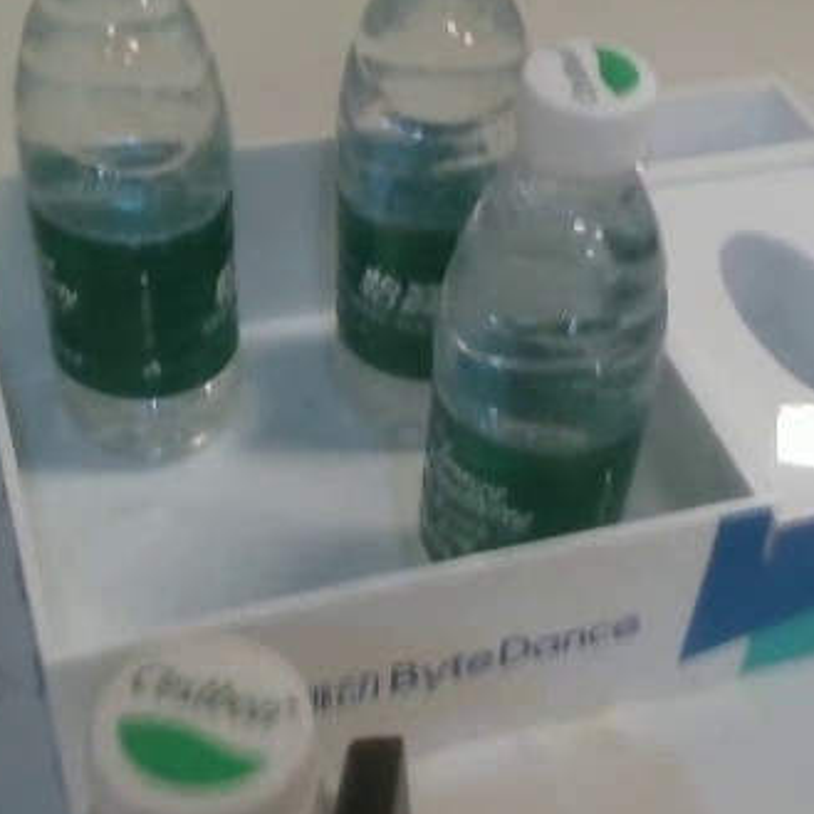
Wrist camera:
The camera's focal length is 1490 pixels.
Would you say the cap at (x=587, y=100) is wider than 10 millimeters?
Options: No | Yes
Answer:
Yes
